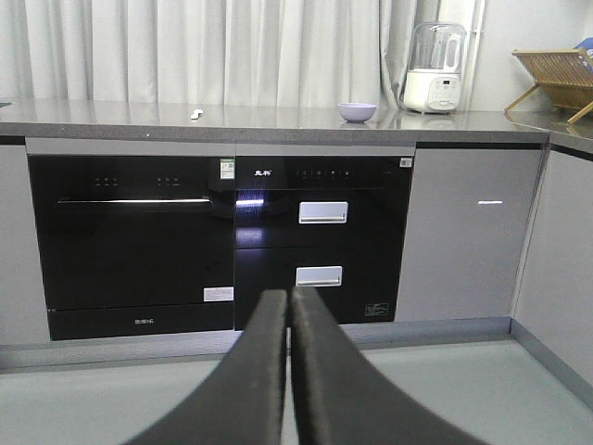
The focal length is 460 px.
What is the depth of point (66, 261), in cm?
141.7
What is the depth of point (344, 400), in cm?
6.9
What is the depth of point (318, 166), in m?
1.47
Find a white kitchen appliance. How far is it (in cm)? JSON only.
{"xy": [433, 81], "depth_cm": 186.1}
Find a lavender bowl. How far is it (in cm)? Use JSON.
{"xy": [353, 111], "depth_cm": 153.2}
